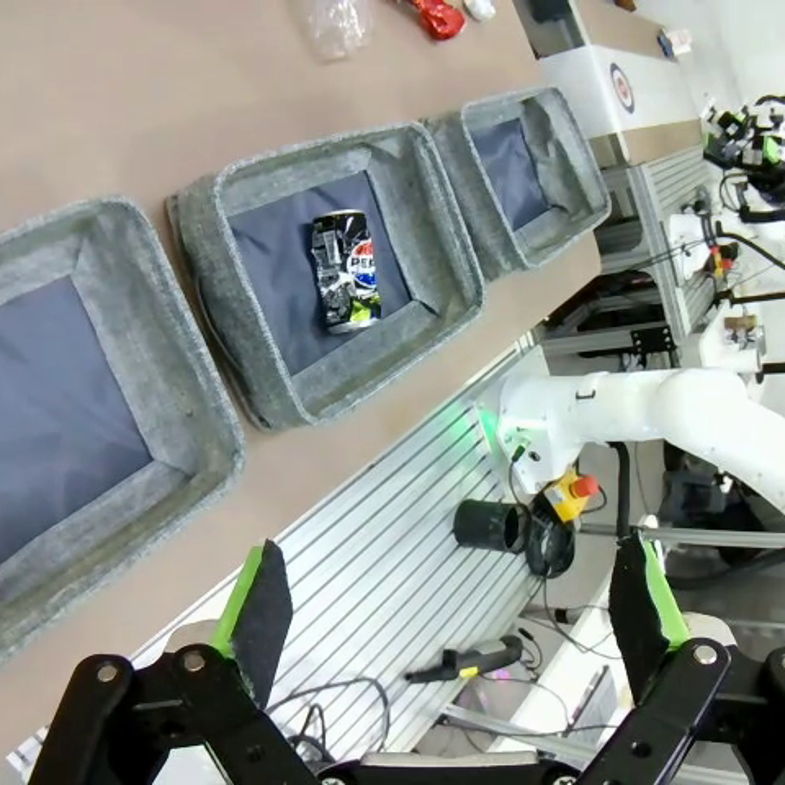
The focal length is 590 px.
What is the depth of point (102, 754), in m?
0.073
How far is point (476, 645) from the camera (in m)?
0.938
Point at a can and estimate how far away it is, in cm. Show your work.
Position in the image: (342, 272)
Endpoints: (334, 211), (357, 327)
Apparent size = sqrt((357 - 334)^2 + (327 - 211)^2) = 118 px
Real size: about 11.2 cm
Distance = focal length * real size / apparent size = 590 * 11.2 / 118 = 56.0 cm
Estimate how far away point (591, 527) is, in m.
1.224
